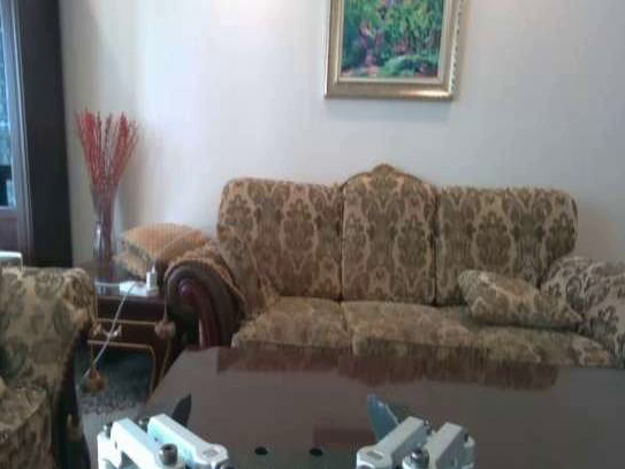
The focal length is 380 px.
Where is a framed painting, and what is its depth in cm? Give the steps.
Position in the image: (393, 48)
Edge pixels: (328, 46), (457, 50)
Span in pixels = √((457 - 328)² + (50 - 46)²) = 129 px
Physical span ≈ 79.1 cm
Depth = focal length · physical span / span in pixels = 380 · 79.1 / 129 = 233.0 cm
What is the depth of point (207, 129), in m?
2.54
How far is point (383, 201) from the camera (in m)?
2.20
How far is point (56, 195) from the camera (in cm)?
256.6
